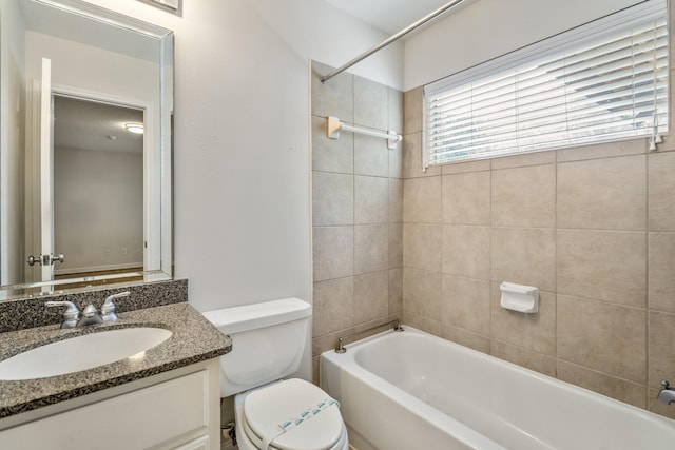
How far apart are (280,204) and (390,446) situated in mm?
1277

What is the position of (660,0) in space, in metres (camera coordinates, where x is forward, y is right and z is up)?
(1.32, 1.34, 0.93)

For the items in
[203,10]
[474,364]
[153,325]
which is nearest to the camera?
[153,325]

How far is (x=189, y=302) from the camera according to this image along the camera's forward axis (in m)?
1.43

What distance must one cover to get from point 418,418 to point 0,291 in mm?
1618

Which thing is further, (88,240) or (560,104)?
(560,104)

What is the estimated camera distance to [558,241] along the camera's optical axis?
161cm

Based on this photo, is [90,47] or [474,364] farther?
[474,364]

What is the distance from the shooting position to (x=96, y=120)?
4.15 feet

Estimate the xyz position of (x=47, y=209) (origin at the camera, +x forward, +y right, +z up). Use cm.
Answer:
(118, -108, 6)

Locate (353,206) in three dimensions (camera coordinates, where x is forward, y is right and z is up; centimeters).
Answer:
(204, 10, 12)

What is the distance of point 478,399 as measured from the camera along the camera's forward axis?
1.83 m

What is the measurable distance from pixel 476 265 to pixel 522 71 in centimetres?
113

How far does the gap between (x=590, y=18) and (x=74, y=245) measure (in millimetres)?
2452

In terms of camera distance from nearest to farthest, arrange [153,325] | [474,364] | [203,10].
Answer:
[153,325], [203,10], [474,364]

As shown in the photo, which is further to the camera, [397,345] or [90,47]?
[397,345]

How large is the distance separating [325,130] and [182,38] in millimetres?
818

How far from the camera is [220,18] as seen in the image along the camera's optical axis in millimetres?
1499

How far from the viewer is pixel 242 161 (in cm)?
158

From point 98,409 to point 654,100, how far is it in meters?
2.24

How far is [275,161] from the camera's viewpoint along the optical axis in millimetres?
1690

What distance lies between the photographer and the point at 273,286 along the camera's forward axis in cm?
170

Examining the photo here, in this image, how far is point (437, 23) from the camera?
2113 mm
